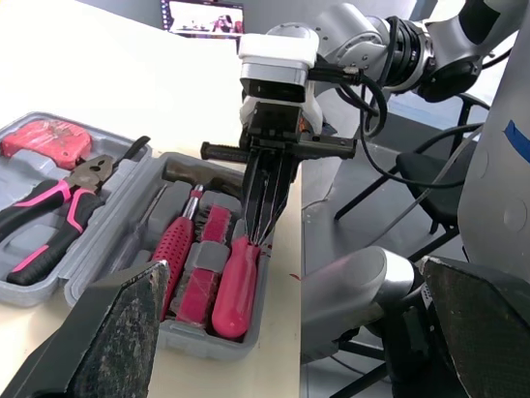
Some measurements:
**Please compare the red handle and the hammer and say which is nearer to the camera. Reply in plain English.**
It looks like the red handle is nearer.

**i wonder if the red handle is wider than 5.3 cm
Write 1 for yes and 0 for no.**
0

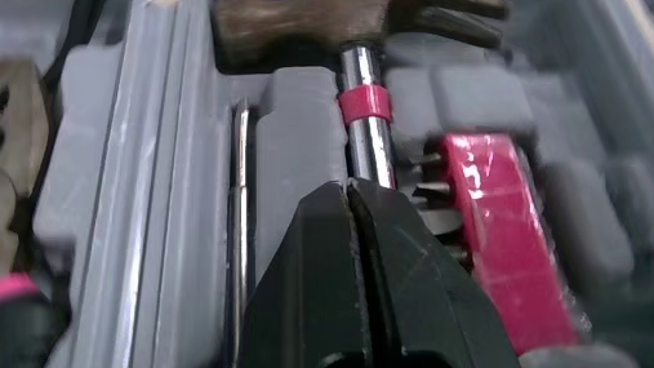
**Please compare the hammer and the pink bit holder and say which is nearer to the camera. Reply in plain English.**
It looks like the pink bit holder is nearer.

